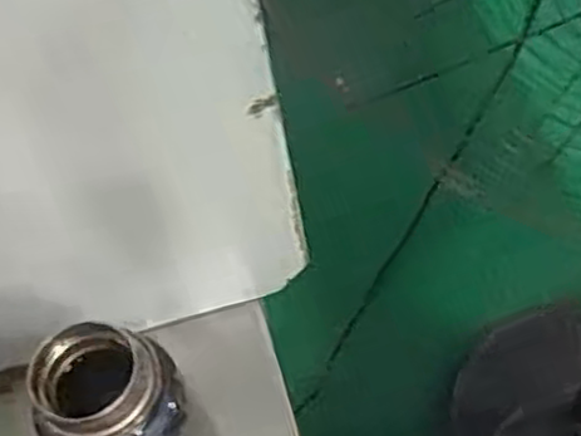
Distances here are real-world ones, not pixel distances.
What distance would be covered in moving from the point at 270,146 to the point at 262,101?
0.132 feet

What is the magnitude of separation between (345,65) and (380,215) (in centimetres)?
17.1

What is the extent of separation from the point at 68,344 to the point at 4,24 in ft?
0.567

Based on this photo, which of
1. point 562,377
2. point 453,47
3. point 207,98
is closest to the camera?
point 207,98

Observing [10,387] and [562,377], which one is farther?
[562,377]

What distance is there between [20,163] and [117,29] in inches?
4.33

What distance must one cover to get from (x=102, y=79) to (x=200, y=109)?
2.49 inches

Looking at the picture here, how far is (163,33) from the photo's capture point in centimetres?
46.7

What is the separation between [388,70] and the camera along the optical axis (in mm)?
729

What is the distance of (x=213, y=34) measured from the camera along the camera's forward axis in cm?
48.6

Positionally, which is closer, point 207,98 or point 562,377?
point 207,98

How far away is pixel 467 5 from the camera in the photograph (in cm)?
67.8

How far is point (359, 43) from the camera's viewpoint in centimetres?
72.2

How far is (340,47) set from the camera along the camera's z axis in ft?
2.369

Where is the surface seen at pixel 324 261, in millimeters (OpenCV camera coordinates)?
(35, 44, 873)

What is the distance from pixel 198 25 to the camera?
476mm

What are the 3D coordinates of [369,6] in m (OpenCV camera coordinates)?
(0.064, -0.165, 0.697)

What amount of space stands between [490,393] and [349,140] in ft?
2.960

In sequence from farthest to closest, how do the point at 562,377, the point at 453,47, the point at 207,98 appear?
the point at 562,377, the point at 453,47, the point at 207,98

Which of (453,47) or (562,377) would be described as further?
(562,377)

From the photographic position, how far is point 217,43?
1.610 ft

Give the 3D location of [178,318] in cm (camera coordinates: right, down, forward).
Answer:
(-9.2, 8.5, 75.0)

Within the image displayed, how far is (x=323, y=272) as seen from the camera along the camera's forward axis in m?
0.880
